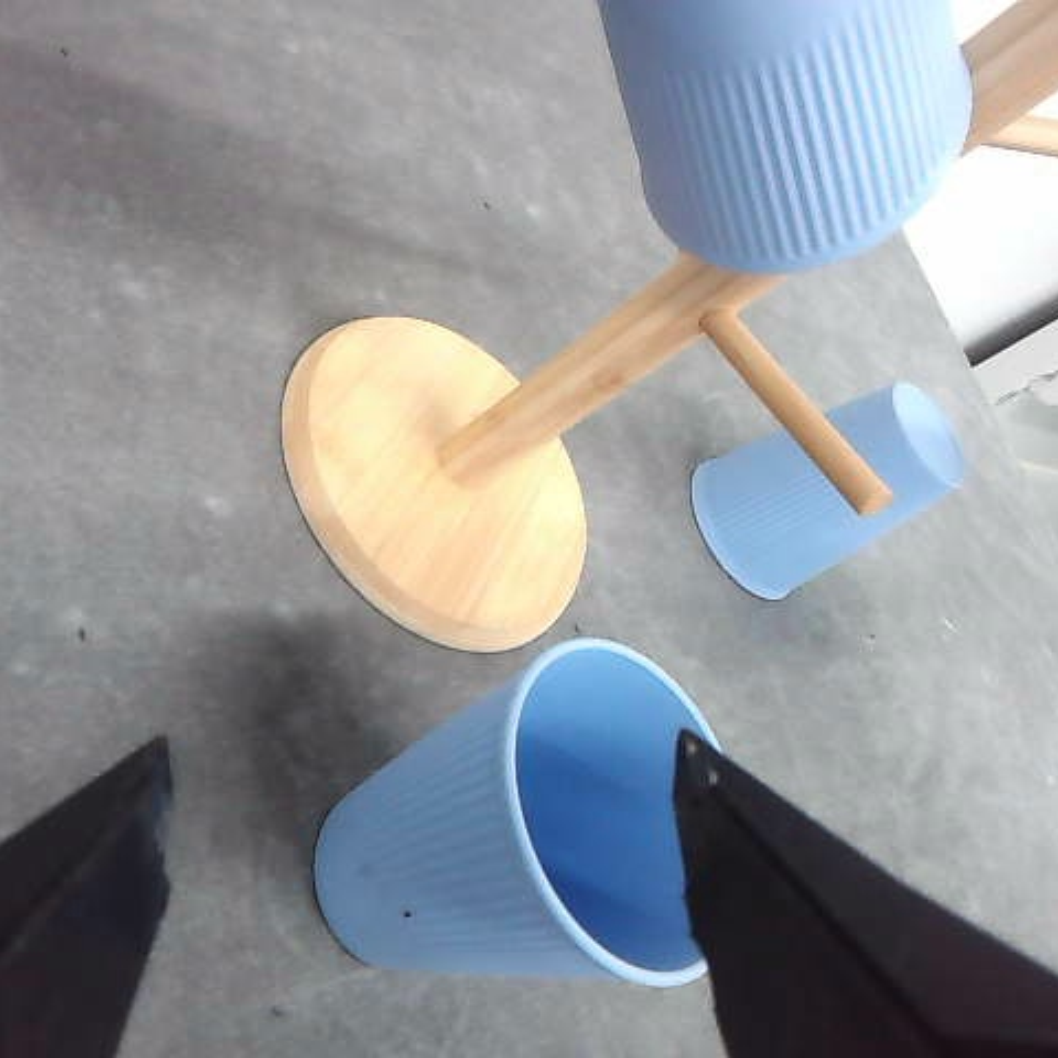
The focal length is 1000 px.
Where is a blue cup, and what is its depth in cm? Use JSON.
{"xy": [510, 849], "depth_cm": 22.7}
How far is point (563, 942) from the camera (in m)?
0.23
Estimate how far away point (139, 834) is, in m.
0.11
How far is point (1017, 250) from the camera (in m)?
1.39
